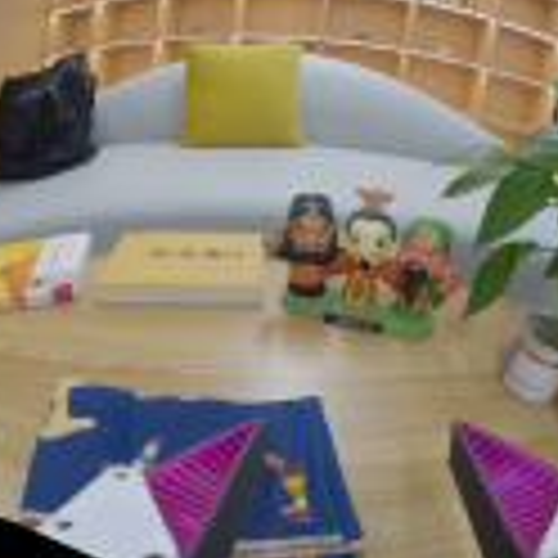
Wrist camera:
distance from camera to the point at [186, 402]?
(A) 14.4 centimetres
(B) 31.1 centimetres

B

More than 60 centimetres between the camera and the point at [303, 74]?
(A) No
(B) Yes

B

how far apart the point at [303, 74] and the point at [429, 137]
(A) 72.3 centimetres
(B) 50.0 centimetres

B

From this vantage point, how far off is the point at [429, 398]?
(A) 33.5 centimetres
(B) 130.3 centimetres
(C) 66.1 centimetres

A

